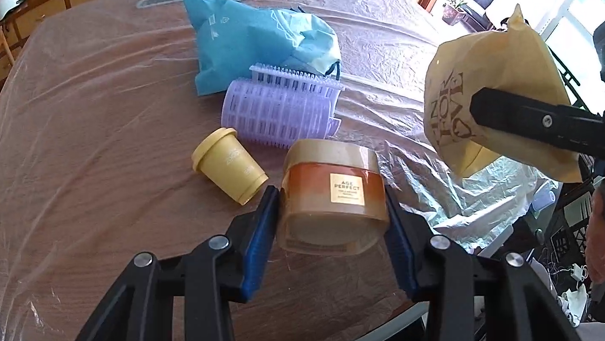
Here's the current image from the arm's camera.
Which way, left or right, should the orange cream jar at (335, 194) be dragged across the image to reach the small yellow cup at (228, 164)?
Options: left | right
left

Is the purple ribbed roller at (283, 109) narrow enough to fit between the fingers when they open to 3 cm?
Options: Yes | No
No

The orange cream jar at (335, 194) is fixed. To meet it, should the purple ribbed roller at (283, 109) go farther from the camera or closer to the camera? Reply with one of those two words.
Options: farther | closer
closer

Is the orange cream jar at (335, 194) wider than 2 cm in width?
Options: Yes | No
Yes

Does the blue pouch at (254, 41) have to move farther from or closer to the camera to get to the orange cream jar at (335, 194)?
Options: closer | farther
closer

